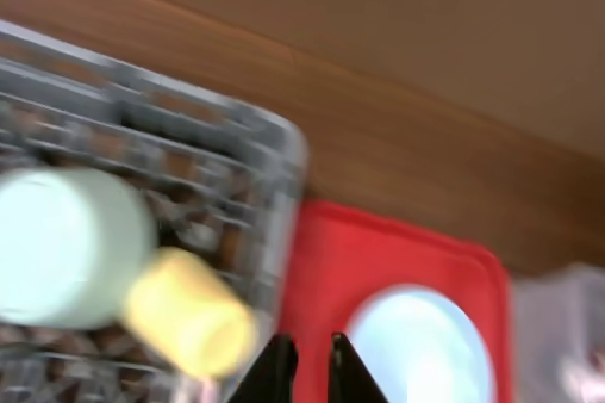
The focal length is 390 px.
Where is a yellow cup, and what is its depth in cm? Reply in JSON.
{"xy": [184, 311], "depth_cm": 25.0}
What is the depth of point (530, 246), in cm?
53.2
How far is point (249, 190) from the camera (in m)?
0.399
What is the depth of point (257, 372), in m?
0.072
